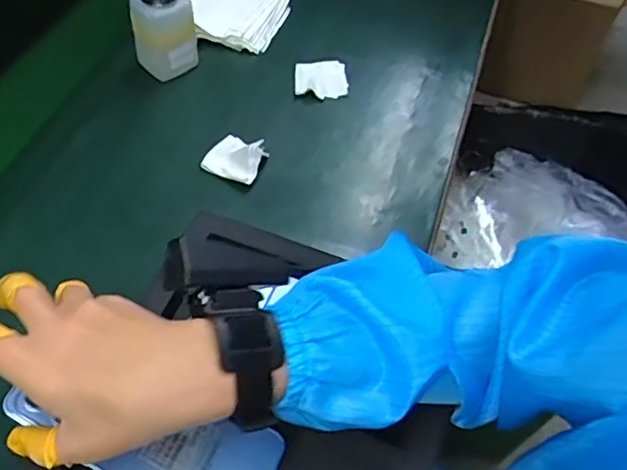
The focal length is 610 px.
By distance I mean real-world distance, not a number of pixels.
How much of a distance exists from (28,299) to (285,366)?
0.15 meters

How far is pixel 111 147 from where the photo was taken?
571 millimetres

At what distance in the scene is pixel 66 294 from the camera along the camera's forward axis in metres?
0.35

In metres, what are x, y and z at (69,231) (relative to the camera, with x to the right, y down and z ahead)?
(-0.212, -0.003, 0.505)

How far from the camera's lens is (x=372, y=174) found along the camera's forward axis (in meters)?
0.58

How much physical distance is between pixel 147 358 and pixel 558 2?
1414 millimetres

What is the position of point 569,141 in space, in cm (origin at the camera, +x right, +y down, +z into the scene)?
(31.4, -11.8, 82.5)

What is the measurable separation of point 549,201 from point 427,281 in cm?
54.0

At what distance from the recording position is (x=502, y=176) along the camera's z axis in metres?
0.86

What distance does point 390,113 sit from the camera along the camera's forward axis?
619mm

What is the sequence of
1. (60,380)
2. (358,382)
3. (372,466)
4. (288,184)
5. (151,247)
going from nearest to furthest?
(60,380), (358,382), (372,466), (151,247), (288,184)

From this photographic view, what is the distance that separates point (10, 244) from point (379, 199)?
1.057 ft

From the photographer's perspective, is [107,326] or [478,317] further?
[478,317]

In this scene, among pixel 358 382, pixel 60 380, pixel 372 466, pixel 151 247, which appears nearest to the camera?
pixel 60 380

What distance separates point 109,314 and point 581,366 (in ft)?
0.76

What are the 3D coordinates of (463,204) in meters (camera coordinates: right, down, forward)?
(0.193, -0.040, 0.844)

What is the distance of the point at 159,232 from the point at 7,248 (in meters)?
0.13

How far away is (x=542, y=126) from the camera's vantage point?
2.713 ft

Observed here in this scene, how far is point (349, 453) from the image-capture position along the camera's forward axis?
378 millimetres

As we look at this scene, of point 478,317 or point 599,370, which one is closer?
point 599,370

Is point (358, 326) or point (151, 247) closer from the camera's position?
point (358, 326)

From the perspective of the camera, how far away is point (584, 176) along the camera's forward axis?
833mm

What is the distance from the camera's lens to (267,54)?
2.200 feet
